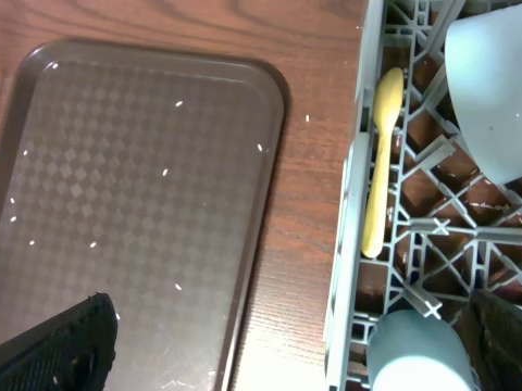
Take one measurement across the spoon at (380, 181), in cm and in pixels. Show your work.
True span ≈ 15.5 cm
Edges: (374, 256), (391, 68)
Apparent span = √((391 - 374)² + (256 - 68)²) = 189 px
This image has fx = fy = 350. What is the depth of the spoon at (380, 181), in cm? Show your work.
Distance from the camera = focal length × true span / apparent span = 350 × 15.5 / 189 = 28.7 cm
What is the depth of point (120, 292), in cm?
34.7
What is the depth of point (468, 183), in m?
0.291
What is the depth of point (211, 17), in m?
0.363
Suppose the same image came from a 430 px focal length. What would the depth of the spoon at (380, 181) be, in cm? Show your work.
Distance from the camera = focal length × true span / apparent span = 430 × 15.5 / 189 = 35.3 cm
